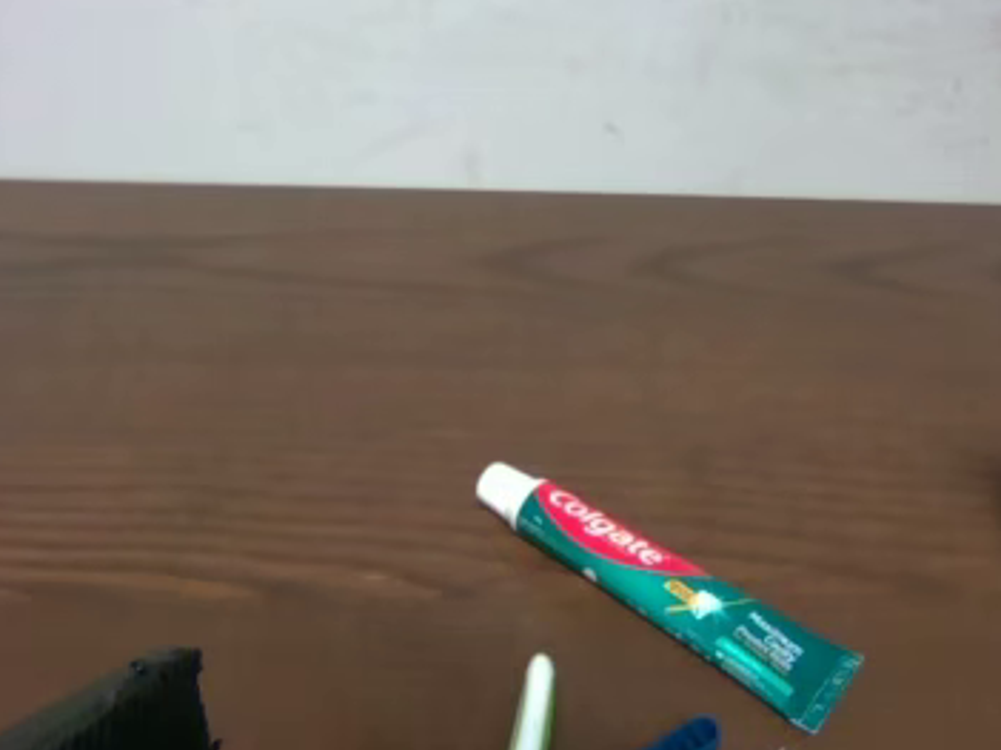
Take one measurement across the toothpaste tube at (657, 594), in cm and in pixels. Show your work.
Real span ≈ 14.3 cm
Opposite edges: (478, 493), (838, 696)
Span in pixels = √((838 − 478)² + (696 − 493)²) = 413 px
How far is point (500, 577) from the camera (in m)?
0.32
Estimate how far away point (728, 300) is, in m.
0.50
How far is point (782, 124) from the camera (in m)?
0.59
